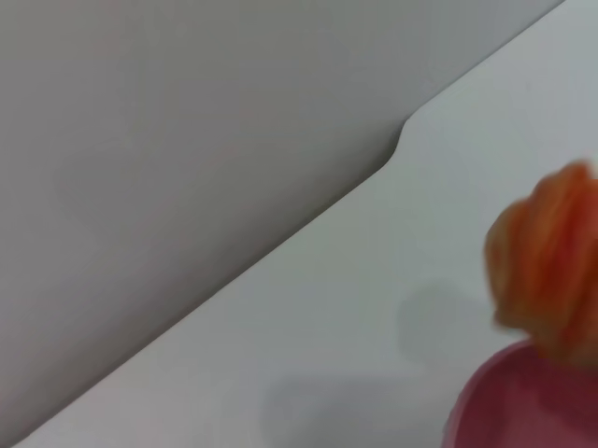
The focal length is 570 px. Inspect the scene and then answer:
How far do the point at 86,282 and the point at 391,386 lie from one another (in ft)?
0.63

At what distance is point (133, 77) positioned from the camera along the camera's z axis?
0.956 feet

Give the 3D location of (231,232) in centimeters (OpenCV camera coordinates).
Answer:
(-4.4, 0.5, 40.5)

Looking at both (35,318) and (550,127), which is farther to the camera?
(550,127)

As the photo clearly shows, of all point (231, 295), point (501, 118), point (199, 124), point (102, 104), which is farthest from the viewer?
point (501, 118)

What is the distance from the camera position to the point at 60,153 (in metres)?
0.29

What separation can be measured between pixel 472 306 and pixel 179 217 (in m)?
0.19

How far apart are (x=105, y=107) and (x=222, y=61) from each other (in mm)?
71

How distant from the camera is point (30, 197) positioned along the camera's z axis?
0.29m

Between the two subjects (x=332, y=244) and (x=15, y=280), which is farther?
(x=332, y=244)

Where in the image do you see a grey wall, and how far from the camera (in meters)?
(188, 122), 0.329 meters

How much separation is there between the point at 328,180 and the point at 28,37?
0.803 feet

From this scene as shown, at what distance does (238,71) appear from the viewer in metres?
0.33

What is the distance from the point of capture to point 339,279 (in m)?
0.38

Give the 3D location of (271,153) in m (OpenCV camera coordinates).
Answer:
(-0.015, -0.050, 0.387)

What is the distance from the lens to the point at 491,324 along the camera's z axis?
0.34 metres

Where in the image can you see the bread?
(551, 271)

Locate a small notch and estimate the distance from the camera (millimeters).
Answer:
(401, 140), 450 millimeters

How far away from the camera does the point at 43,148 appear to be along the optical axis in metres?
0.28

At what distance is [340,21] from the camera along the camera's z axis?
1.175 feet
